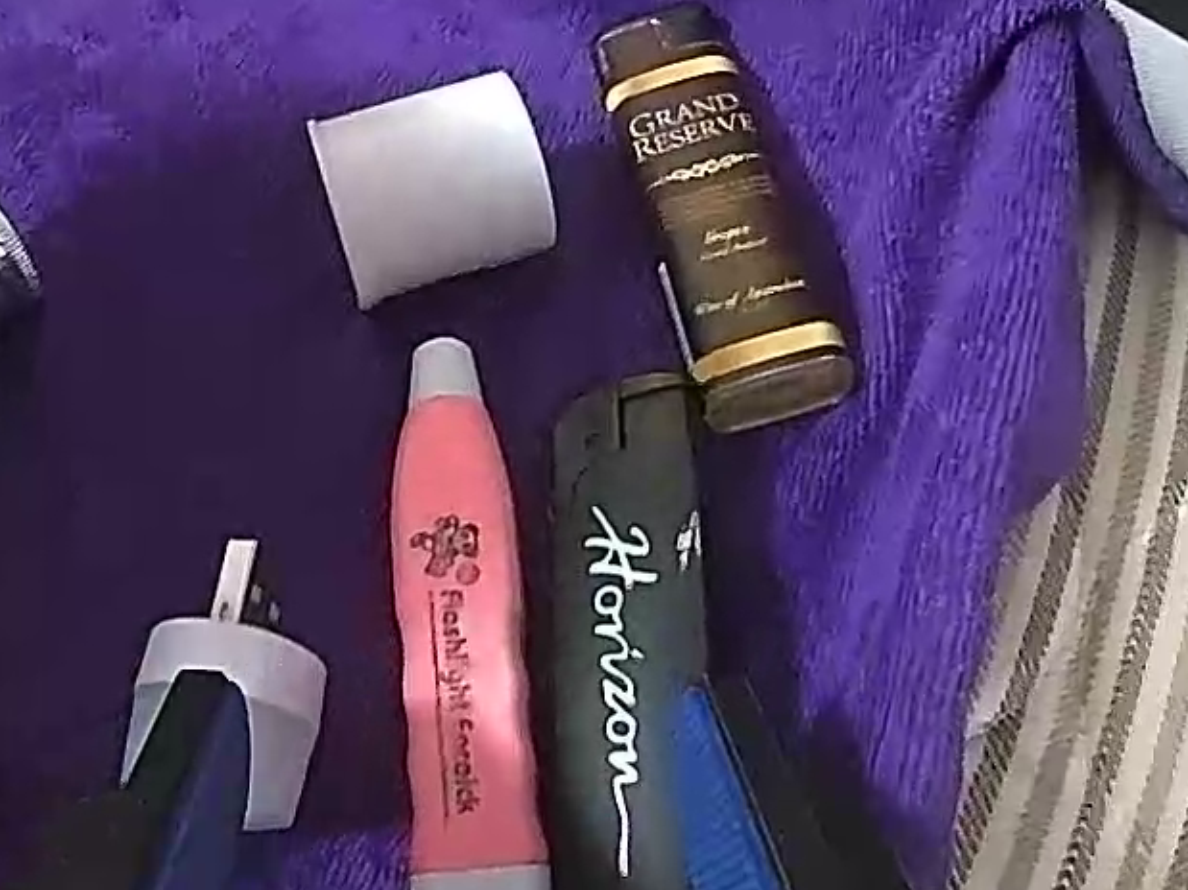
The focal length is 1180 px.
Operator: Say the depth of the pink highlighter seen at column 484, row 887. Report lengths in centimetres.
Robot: Approximately 12.7 centimetres
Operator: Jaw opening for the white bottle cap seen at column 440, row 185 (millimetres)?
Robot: Approximately 31 millimetres
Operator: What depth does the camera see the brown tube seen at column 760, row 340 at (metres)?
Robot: Approximately 0.161 metres
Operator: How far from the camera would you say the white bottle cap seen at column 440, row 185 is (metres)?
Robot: Approximately 0.167 metres
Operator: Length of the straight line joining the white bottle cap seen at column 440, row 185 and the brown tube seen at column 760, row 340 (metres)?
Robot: Approximately 0.050 metres
